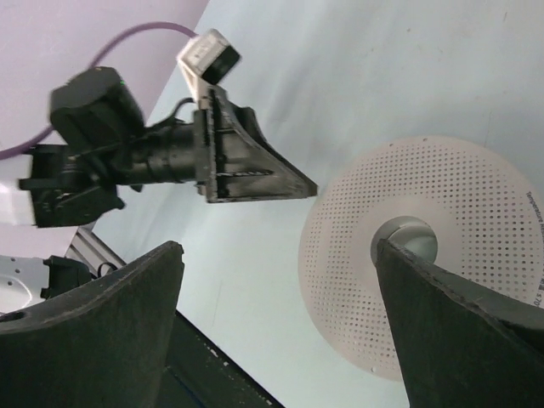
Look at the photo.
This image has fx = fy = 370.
Q: How far away from the viewer does pixel column 202, row 99 sit? Roughly is fine.
A: Around 32 cm
Q: How far do you reckon pixel column 93, row 233 is from pixel column 128, row 366? Roughly is fine.
A: Around 76 cm
Q: Farther one, pixel column 173, row 82 or pixel column 144, row 333?
A: Pixel column 173, row 82
Q: Please report the distance between the lens and pixel column 239, row 85. Roughly is fine.
A: Around 62 cm
Q: Camera-wise, pixel column 93, row 233 or pixel column 128, row 366, which is closer?
A: Pixel column 128, row 366
